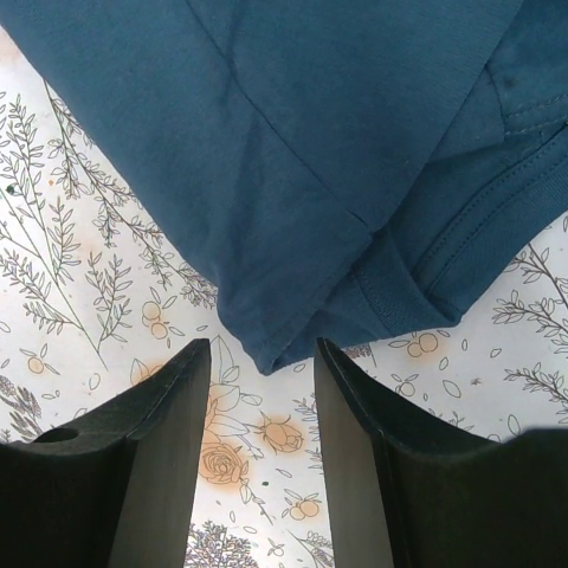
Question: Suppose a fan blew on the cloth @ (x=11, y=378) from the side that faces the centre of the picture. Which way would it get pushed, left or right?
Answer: left

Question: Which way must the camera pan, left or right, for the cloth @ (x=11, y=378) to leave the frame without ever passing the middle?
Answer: right

